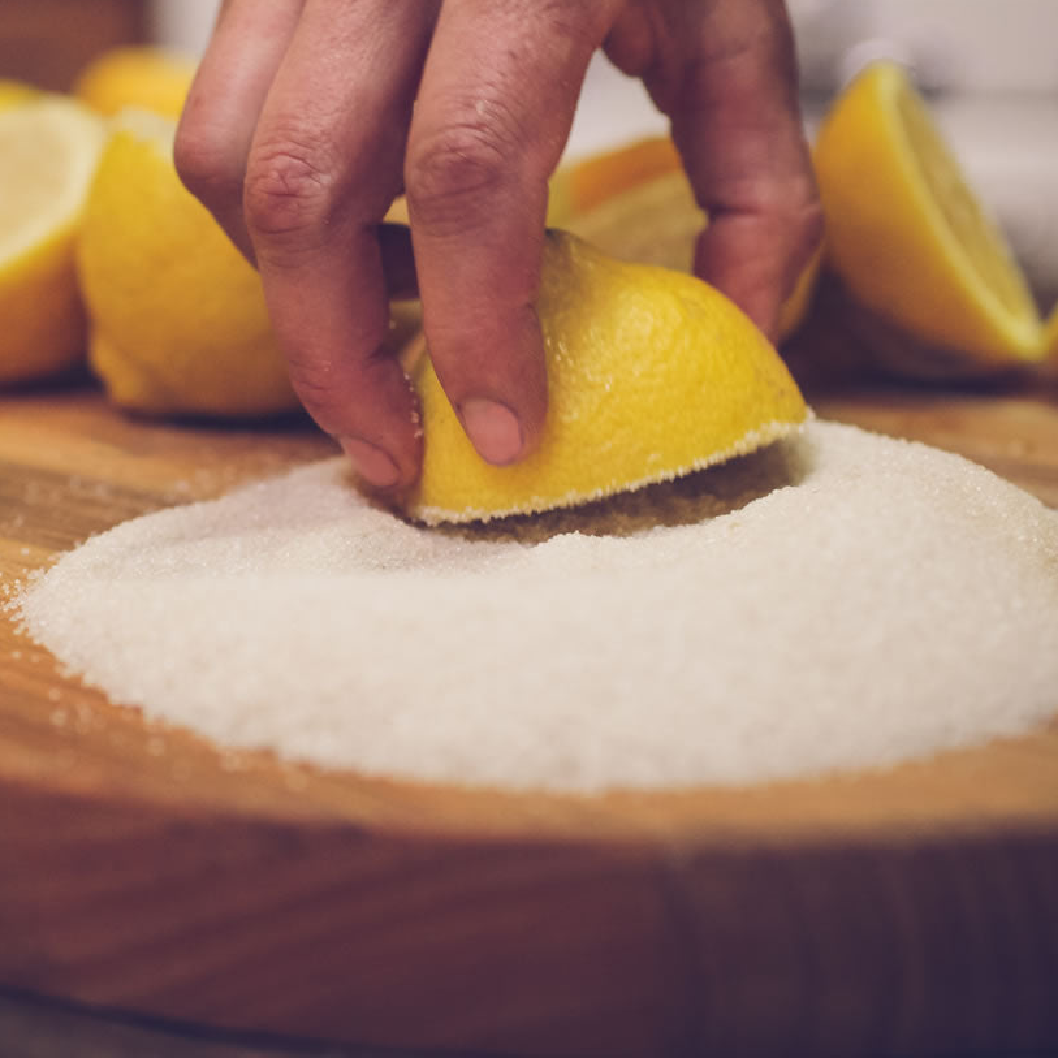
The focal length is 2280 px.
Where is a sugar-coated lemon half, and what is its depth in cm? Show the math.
Location: (614, 393)
Opposite edges: (407, 497), (758, 331)
Apparent size = √((758 - 407)² + (497 - 331)²) = 388 px
Real size ≈ 6.8 cm
Depth = focal length × real size / apparent size = 2280 × 6.8 / 388 = 40.0 cm
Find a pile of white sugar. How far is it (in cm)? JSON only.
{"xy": [605, 627], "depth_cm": 33.8}
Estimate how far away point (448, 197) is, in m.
0.37
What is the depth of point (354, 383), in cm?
40.1
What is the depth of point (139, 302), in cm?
50.3
